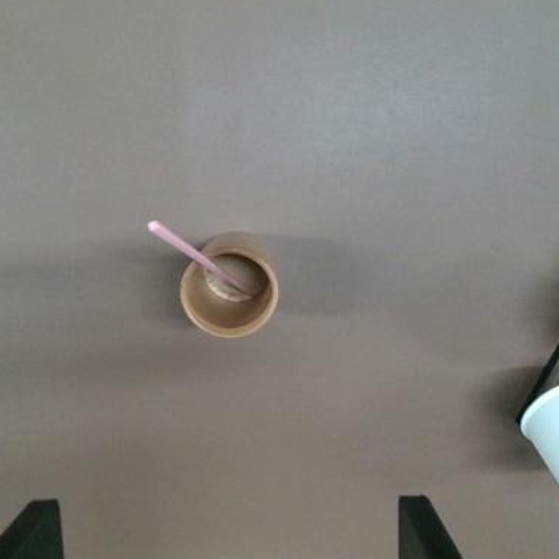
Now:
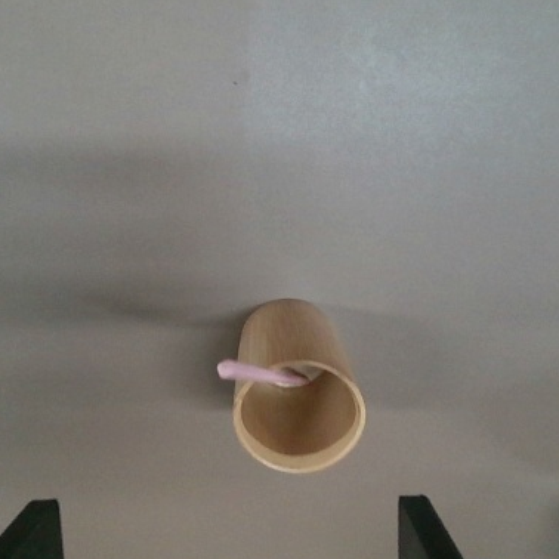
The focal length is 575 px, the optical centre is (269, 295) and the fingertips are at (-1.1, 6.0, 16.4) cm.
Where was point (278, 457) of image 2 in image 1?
[220, 329]
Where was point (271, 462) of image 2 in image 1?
[213, 330]
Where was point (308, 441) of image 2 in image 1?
[243, 318]
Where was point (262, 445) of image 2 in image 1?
[207, 322]
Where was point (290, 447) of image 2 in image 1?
[229, 323]
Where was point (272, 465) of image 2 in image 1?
[214, 332]
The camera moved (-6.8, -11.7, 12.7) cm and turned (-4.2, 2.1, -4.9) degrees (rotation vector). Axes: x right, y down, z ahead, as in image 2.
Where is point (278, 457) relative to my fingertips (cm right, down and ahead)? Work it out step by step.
In image 1: (220, 329)
Lens distortion: small
Corrected for the turn = (220, 329) rotated by (4.2, -2.1, 4.9) degrees = (198, 282)
Disparity in y = 282 - 457 = -175 px
Pixels from centre = 282 - 295 = -13 px
Depth = (focal length * move down - pixels from centre * move ahead) / disparity = (575 * (-11.7) - (-13) * 12.7) / (-175) = (-6727.5 - (-165.1)) / (-175) = -6562.4 / (-175) = 37.5 cm
Right of the camera = (x - centre x) * depth / focal length = (278 - 269) * 37.5 / 575 = 0.6 cm
Down from the camera = (y - centre y) * depth / focal length = (457 - 295) * 37.5 / 575 = 10.6 cm
Offset = (right, down, depth) - fingertips = (0.6, 10.6, 37.5) - (-1.1, 6.0, 16.4) = (1.7, 4.6, 21.1) cm
Would closing now pinch that exact spot? no
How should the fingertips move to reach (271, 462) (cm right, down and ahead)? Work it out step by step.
In image 1: (213, 330)
Lens distortion: small
Corrected for the turn = (213, 330) rotated by (4.2, -2.1, 4.9) degrees = (191, 282)
Disparity in y = 282 - 462 = -180 px
Pixels from centre = 282 - 295 = -13 px
Depth = (focal length * move down - pixels from centre * move ahead) / disparity = (575 * (-11.7) - (-13) * 12.7) / (-180) = (-6727.5 - (-165.1)) / (-180) = -6562.4 / (-180) = 36.5 cm
Right of the camera = (x - centre x) * depth / focal length = (271 - 269) * 36.5 / 575 = 0.1 cm
Down from the camera = (y - centre y) * depth / focal length = (462 - 295) * 36.5 / 575 = 10.6 cm
Offset = (right, down, depth) - fingertips = (0.1, 10.6, 36.5) - (-1.1, 6.0, 16.4) = (1.2, 4.6, 20.1) cm
Would closing now pinch that exact spot? no
